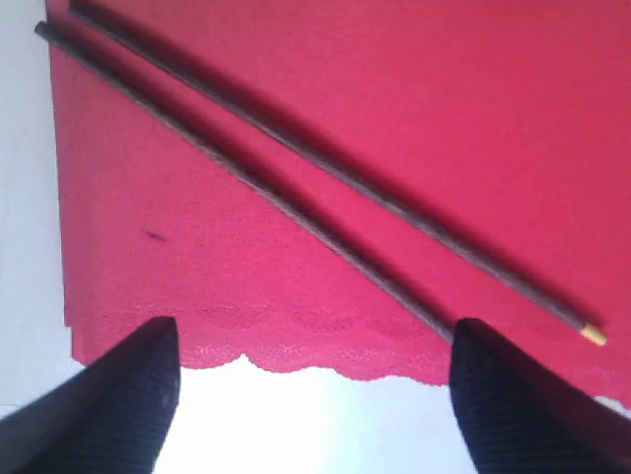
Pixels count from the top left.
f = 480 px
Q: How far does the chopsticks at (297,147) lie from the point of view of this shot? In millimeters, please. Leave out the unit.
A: 176
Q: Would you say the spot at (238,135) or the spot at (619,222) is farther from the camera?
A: spot at (619,222)
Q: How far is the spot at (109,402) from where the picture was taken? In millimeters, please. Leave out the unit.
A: 82
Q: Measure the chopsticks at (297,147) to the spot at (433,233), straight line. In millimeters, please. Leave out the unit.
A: 66
